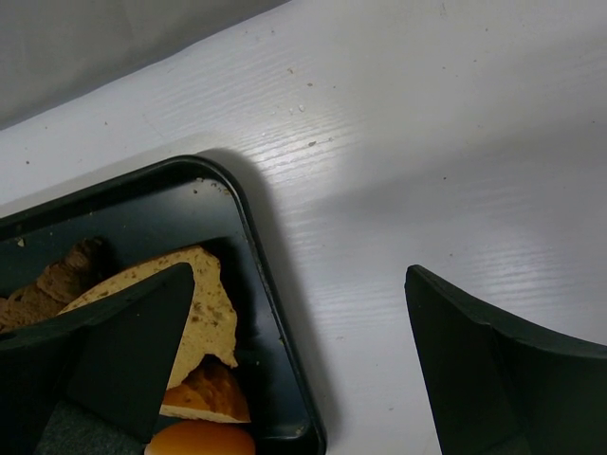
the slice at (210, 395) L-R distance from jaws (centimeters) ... left: 6.2
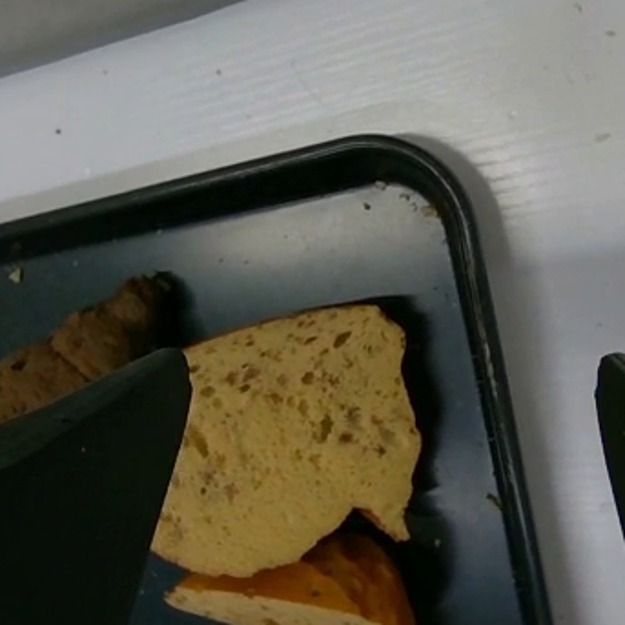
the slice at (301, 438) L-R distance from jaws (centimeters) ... left: 3.5
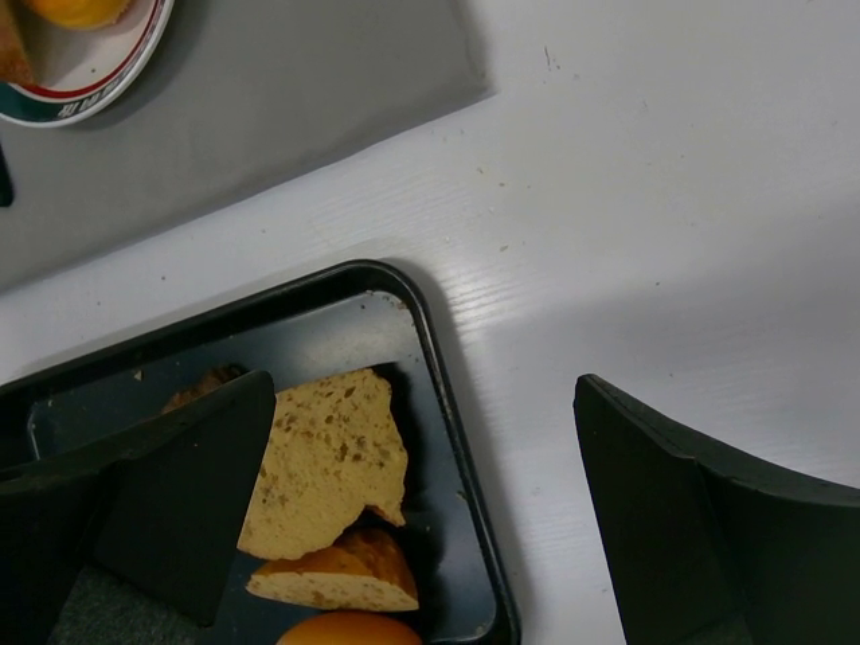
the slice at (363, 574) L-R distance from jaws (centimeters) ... left: 3.3
